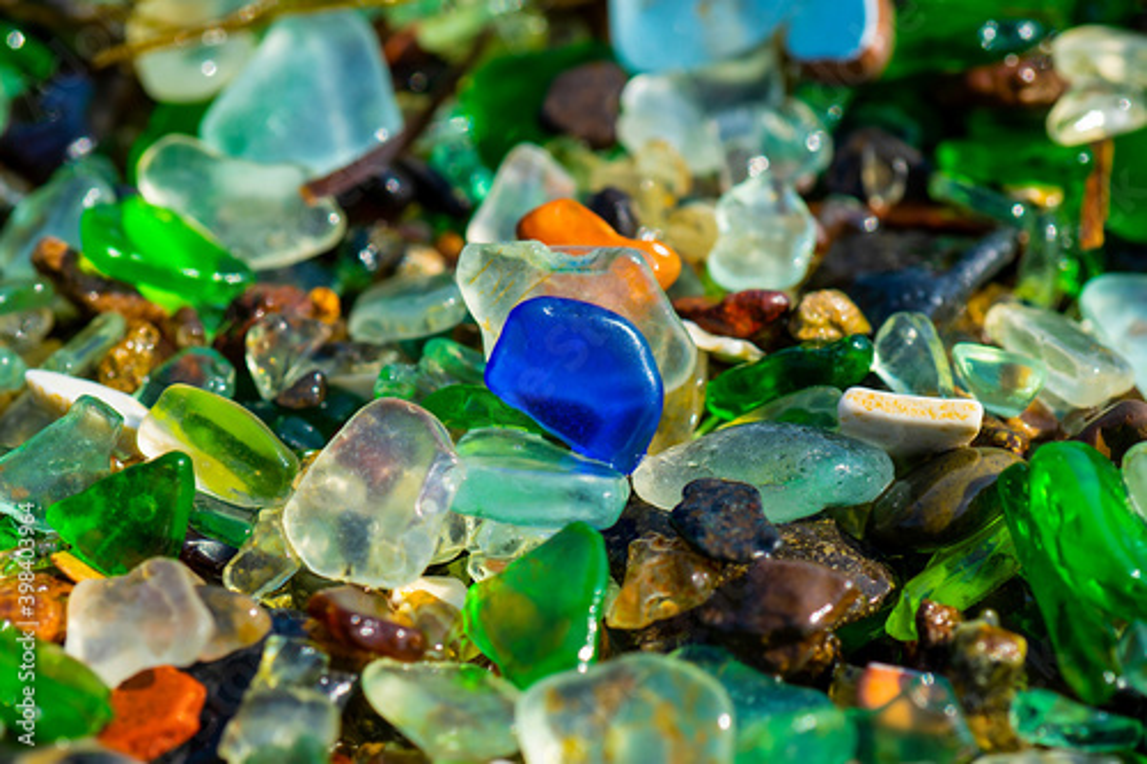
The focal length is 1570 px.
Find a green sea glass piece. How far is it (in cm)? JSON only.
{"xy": [1060, 588], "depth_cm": 14.8}
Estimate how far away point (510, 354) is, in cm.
15.9
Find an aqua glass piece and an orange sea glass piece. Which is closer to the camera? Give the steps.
Aqua glass piece: at (629, 714), depth ≈ 13.2 cm
Orange sea glass piece: at (595, 235), depth ≈ 18.0 cm
Depths: 13.2 < 18.0
Answer: aqua glass piece
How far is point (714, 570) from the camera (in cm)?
15.3
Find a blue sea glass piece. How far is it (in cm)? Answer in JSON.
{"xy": [579, 377], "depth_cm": 15.6}
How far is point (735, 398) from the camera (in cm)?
17.3
